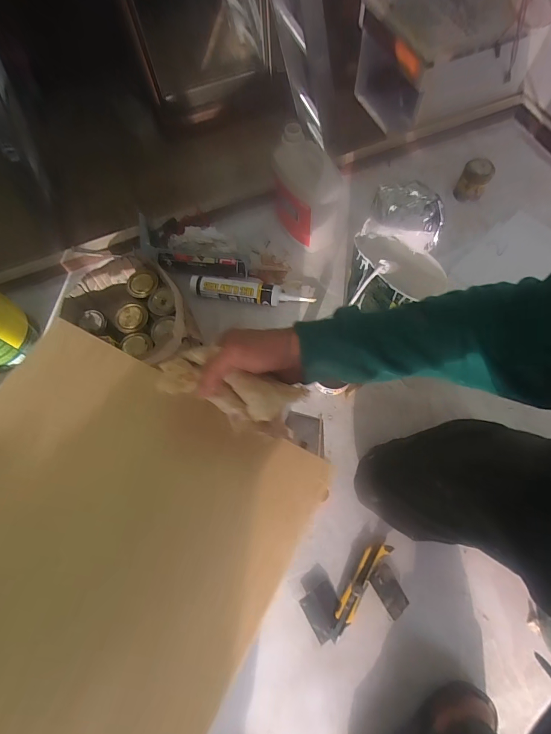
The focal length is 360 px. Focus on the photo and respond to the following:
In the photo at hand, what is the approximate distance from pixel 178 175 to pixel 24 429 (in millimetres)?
1673

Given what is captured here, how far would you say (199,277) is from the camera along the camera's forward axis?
892mm

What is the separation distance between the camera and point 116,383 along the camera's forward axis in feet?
1.557

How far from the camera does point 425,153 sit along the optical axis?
42.47 inches

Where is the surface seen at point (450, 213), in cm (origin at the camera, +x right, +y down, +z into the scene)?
(48.1, -42.2, 99.1)

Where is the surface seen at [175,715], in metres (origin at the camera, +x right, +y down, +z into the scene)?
(-0.096, 0.332, 0.344)

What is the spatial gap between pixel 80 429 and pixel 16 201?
1.852 meters

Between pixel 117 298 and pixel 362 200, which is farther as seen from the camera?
pixel 362 200

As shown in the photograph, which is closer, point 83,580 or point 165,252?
point 83,580

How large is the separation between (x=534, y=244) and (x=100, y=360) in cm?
107.6

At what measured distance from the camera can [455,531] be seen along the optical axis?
544 mm

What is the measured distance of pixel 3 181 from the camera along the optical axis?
65.62 inches

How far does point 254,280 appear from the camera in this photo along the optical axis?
3.061 ft

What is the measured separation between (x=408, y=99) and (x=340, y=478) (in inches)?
44.68

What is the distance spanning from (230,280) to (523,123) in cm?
102.9

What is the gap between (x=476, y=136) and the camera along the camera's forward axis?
109.9 cm

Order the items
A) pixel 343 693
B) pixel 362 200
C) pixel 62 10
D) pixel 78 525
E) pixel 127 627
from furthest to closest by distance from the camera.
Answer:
pixel 62 10
pixel 362 200
pixel 343 693
pixel 78 525
pixel 127 627

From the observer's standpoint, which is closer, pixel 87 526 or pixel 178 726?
pixel 178 726

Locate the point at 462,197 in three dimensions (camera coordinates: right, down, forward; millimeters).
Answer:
(520, -471, 1005)

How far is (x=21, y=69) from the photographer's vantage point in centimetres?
146.1

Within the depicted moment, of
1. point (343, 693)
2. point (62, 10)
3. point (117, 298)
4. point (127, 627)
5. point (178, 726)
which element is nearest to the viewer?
point (178, 726)

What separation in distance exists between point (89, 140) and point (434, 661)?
228.2 cm

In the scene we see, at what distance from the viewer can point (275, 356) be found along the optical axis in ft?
1.138
